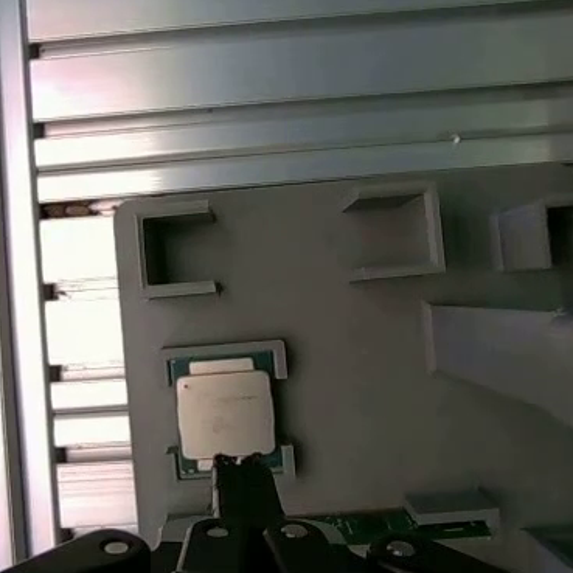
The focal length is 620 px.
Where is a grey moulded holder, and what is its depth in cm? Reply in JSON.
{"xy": [396, 213], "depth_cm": 28.7}
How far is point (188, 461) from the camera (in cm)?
27.9
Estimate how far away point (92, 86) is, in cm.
30.2
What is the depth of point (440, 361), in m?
0.275
